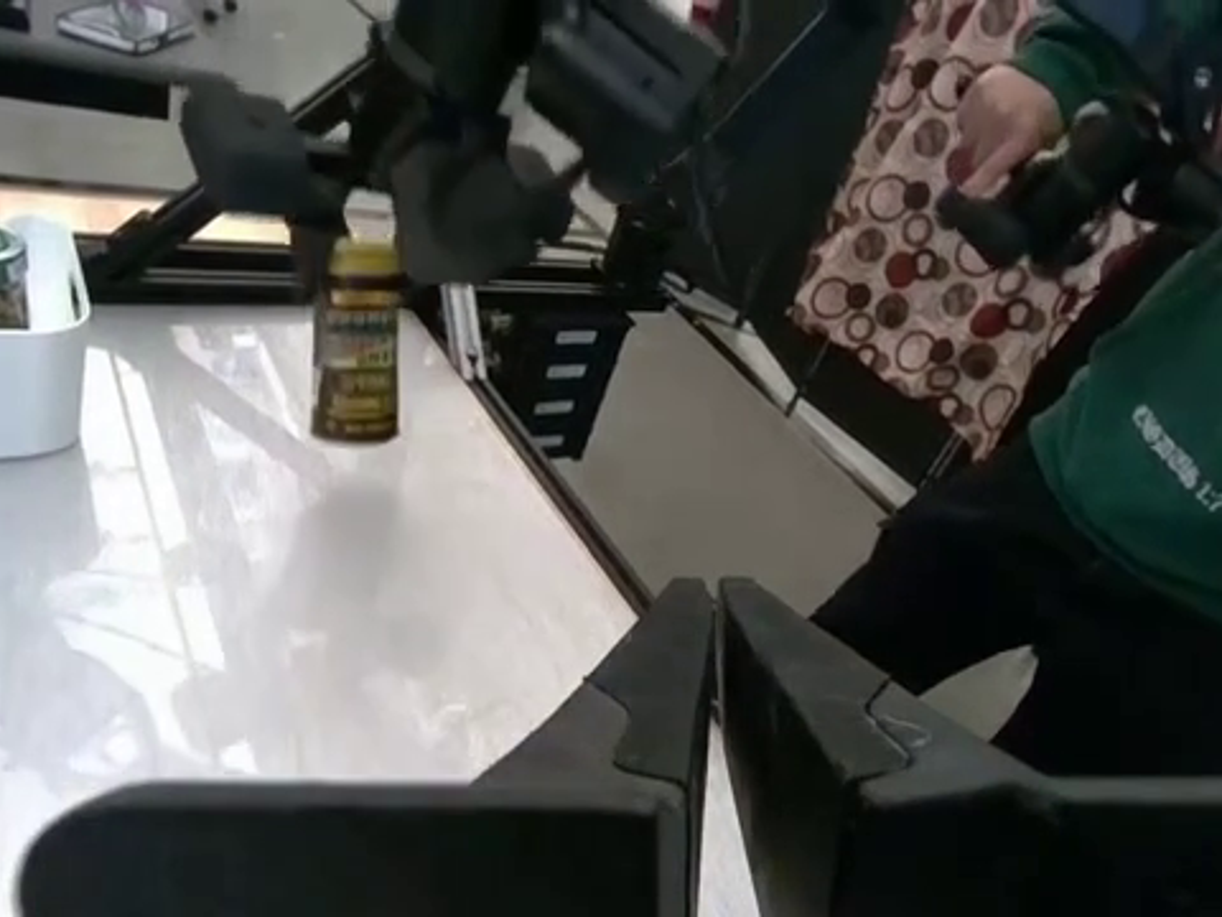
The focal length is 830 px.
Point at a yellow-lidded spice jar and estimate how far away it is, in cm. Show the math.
Location: (355, 337)
Edge pixels: (354, 442), (358, 240)
Size in the image = √((358 - 354)² + (442 - 240)²) = 202 px
Physical size ≈ 10.9 cm
Depth = focal length × physical size / size in the image = 830 × 10.9 / 202 = 44.8 cm
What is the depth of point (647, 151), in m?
0.336
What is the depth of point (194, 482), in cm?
46.2
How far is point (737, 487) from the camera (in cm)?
213.7
